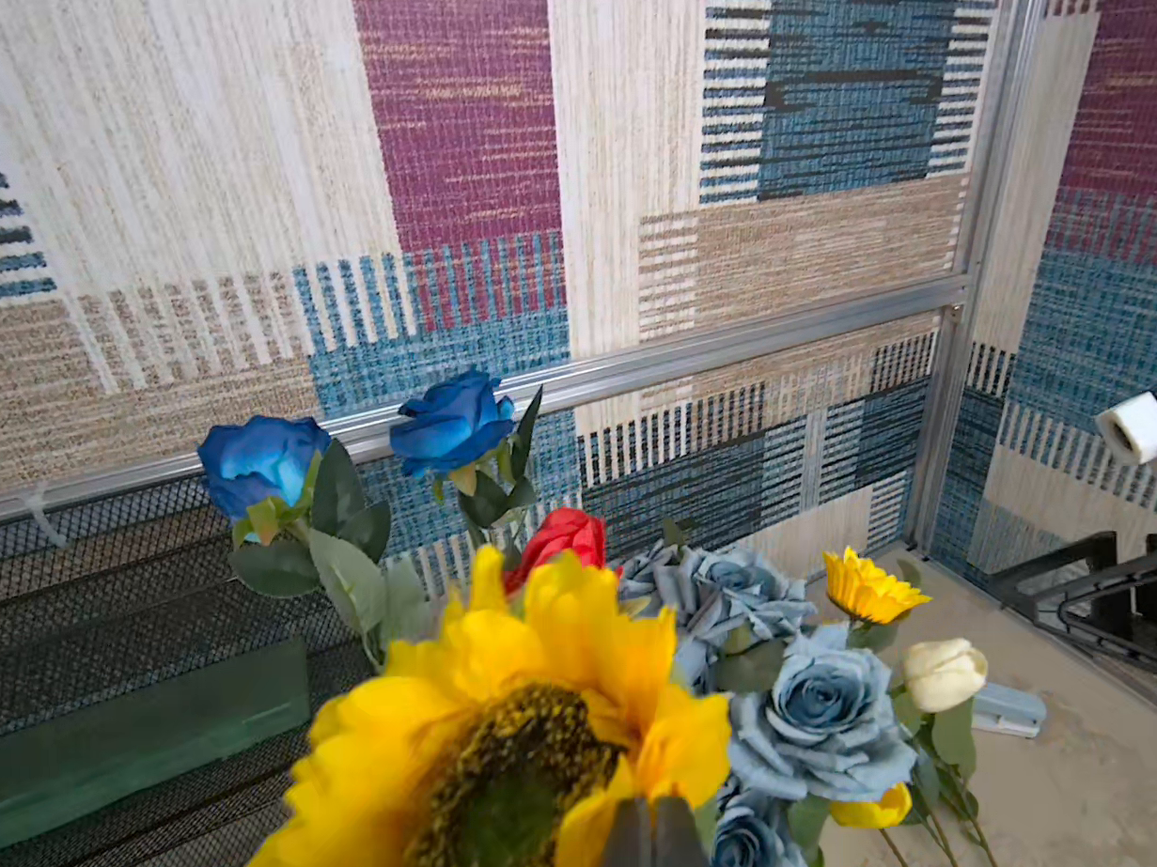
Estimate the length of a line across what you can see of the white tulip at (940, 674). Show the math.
Actual span: about 4.7 cm
Edges: (906, 682), (987, 665)
Apparent span = sqrt((987 - 906)^2 + (682 - 665)^2) = 83 px
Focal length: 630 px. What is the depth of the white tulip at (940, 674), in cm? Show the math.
Depth = focal length * actual span / apparent span = 630 * 4.7 / 83 = 35.7 cm
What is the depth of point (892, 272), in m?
0.783
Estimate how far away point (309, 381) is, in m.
0.477
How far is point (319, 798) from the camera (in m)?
0.110
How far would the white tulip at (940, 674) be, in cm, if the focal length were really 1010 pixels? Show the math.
Depth = focal length * actual span / apparent span = 1010 * 4.7 / 83 = 57.2 cm
